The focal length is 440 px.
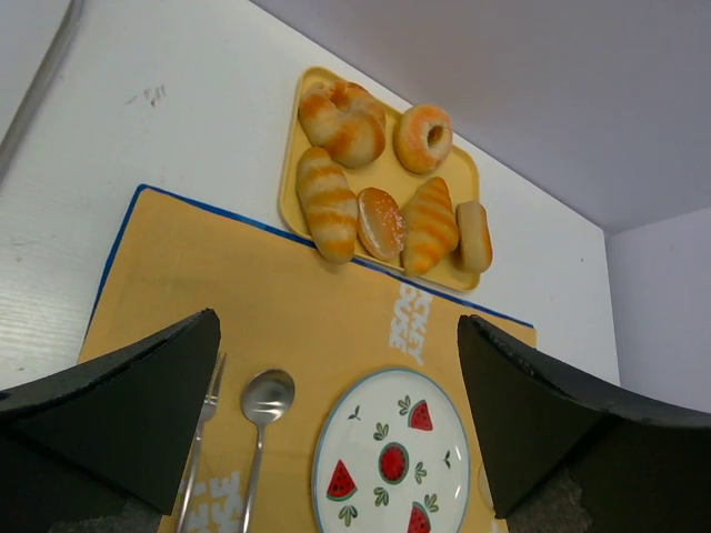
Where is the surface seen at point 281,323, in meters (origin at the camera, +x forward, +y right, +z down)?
(0.418, -0.069, 0.052)

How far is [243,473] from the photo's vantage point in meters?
0.365

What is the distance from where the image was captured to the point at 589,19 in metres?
0.477

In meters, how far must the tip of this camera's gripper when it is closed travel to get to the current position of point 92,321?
0.262

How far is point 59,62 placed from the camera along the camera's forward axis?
358 millimetres

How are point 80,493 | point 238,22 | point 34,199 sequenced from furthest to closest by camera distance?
1. point 238,22
2. point 34,199
3. point 80,493

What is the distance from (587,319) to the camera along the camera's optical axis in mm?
769

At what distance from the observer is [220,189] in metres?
0.415

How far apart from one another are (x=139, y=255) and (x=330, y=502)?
0.908 ft

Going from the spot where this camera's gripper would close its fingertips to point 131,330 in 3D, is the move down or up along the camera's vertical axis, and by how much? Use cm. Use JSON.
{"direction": "down", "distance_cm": 3.0}

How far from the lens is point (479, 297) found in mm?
604

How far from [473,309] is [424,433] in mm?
188

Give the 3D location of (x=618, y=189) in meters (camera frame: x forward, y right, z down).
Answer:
(0.766, 0.470, -0.142)

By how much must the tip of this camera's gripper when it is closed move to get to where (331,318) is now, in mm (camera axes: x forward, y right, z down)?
(302, -17, 33)

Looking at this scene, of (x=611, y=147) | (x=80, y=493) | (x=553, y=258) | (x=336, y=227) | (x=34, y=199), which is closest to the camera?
(x=80, y=493)

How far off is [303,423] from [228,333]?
0.364 ft

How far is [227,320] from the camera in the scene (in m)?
0.387

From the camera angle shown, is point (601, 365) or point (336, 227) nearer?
point (336, 227)

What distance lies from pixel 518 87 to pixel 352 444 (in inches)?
19.38

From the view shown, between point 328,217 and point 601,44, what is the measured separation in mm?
387

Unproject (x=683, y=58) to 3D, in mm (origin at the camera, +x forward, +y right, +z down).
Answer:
(512, 392, -251)

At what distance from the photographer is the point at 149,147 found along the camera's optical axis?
385 millimetres

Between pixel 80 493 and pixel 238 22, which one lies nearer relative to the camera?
pixel 80 493

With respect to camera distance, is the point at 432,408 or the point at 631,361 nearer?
the point at 432,408

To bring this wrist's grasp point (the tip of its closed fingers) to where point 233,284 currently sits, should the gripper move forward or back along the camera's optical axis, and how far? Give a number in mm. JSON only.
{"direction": "forward", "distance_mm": 249}

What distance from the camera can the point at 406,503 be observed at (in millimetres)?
446

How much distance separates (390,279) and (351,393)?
0.145m
